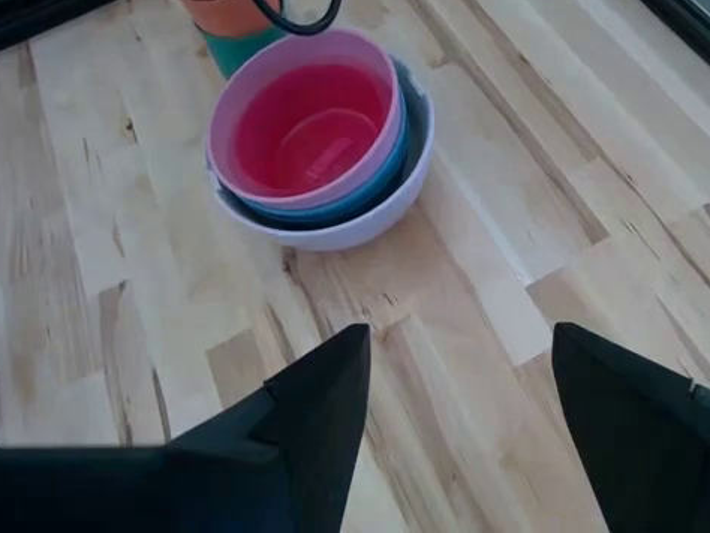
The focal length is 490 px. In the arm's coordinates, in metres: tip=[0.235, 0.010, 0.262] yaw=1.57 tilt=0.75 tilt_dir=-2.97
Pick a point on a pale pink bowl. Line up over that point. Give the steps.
Pale pink bowl: at (340, 45)
Where the gripper would land: (491, 424)
Error right in the picture ≈ -0.100 m
Error up in the picture ≈ 0.272 m
Picture right, in the arm's axes = (cos(yaw), sin(yaw)) = (cos(1.57), sin(1.57)) = (0.001, 1.000)
Picture up, in the arm's axes = (-sin(yaw), cos(yaw)) = (-1.000, 0.001)
Move = error right × picture right + error up × picture up = -0.100 × (0.001, 1.000) + 0.272 × (-1.000, 0.001) = (-0.272, -0.100) m
Goal = tip + move = (0.235, 0.010) + (-0.272, -0.100) = (-0.037, -0.090) m
Distance to move = √((-0.272)² + (-0.100)²) = 0.290 m
Lined up before the move (within 0.02 m)? 0.290 ≥ 0.02, so no
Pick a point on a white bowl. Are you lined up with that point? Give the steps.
White bowl: at (337, 238)
Where the gripper would land: (491, 424)
Error right in the picture ≈ -0.102 m
Error up in the picture ≈ 0.123 m
Picture right, in the arm's axes = (cos(yaw), sin(yaw)) = (cos(1.57), sin(1.57)) = (0.001, 1.000)
Picture up, in the arm's axes = (-sin(yaw), cos(yaw)) = (-1.000, 0.001)
Move = error right × picture right + error up × picture up = -0.102 × (0.001, 1.000) + 0.123 × (-1.000, 0.001) = (-0.123, -0.102) m
Goal = tip + move = (0.235, 0.010) + (-0.123, -0.102) = (0.112, -0.092) m
Distance to move = √((-0.123)² + (-0.102)²) = 0.160 m
Lined up (within 0.02 m)? 0.160 ≥ 0.02, so no
